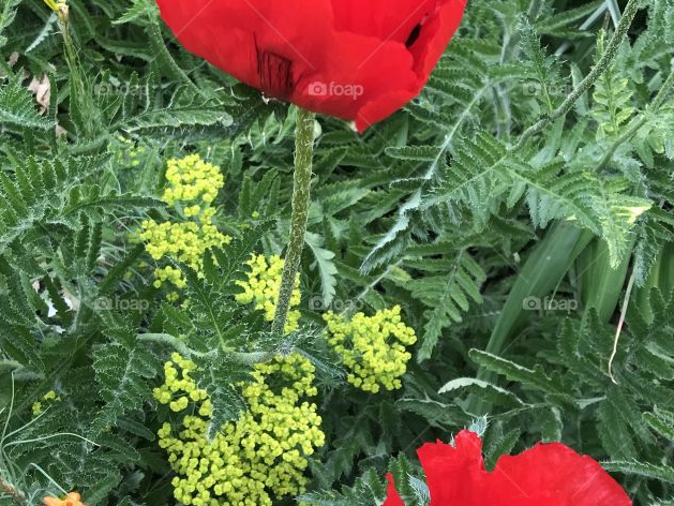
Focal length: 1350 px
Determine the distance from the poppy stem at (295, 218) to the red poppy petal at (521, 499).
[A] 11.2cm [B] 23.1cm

[A]

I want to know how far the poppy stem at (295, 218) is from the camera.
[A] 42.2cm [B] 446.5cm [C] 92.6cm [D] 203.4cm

[A]

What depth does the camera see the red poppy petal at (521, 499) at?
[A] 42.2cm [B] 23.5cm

[A]

